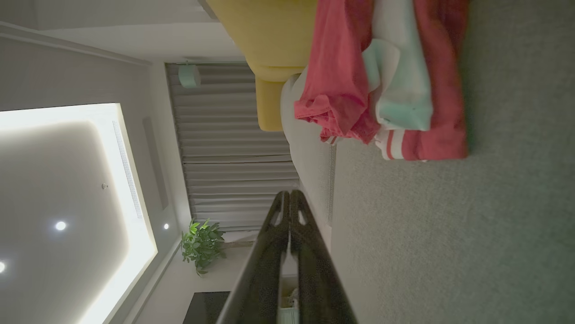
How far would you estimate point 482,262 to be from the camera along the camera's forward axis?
11.5 centimetres

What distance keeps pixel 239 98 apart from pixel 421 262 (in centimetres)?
367.1

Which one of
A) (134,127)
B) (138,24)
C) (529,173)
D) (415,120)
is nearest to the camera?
(529,173)

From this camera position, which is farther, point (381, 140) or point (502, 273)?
point (381, 140)

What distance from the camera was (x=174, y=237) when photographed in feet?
13.27

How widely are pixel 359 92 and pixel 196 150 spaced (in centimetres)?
392.7

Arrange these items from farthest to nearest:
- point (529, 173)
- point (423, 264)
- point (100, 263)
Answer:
point (100, 263) > point (423, 264) > point (529, 173)

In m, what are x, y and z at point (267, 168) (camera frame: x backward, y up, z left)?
(-3.881, 0.191, 0.367)

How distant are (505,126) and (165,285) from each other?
12.499 ft

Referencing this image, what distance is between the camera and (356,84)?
143mm

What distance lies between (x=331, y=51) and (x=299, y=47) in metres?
0.78

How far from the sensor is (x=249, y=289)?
5.8 cm

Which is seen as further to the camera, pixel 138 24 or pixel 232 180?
pixel 232 180

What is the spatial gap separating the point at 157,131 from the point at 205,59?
1.38m

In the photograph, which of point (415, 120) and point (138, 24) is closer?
point (415, 120)

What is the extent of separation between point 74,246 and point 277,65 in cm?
247.0

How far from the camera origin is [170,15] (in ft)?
4.83

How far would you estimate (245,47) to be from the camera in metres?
0.94

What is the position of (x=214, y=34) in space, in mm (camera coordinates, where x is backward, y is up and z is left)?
(-1802, 1198, 611)

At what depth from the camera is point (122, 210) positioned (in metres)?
2.71

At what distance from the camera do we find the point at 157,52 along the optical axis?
8.086ft

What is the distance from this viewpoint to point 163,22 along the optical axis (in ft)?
4.88

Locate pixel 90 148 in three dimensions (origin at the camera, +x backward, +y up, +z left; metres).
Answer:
(-2.261, 0.332, 2.072)
